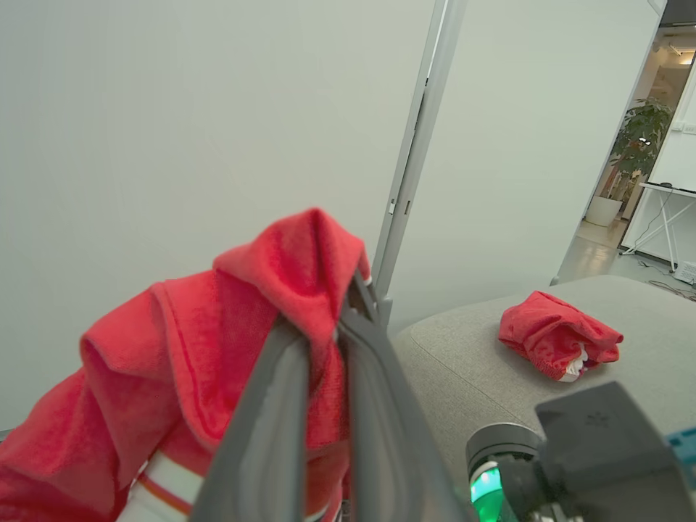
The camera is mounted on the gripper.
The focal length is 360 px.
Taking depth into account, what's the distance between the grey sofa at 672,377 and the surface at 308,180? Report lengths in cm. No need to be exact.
about 68 cm
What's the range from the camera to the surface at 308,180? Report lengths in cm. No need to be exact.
about 67 cm
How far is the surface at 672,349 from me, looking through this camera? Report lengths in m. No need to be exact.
about 0.68 m
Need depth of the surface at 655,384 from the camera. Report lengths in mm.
about 547 mm
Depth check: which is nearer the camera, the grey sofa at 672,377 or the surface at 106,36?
the surface at 106,36
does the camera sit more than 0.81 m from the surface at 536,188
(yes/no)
yes
